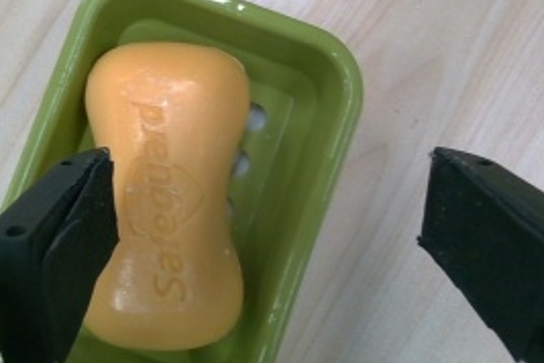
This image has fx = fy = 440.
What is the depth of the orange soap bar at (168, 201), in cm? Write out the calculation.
Real size ≈ 8.9 cm
Edges: (168, 43), (168, 349)
Size in the image = 349 − 43 = 306 px
Distance = focal length × real size / size in the image = 440 × 8.9 / 306 = 12.8 cm
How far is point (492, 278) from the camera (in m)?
0.079
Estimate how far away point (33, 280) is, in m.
0.064
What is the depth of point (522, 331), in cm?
7.1
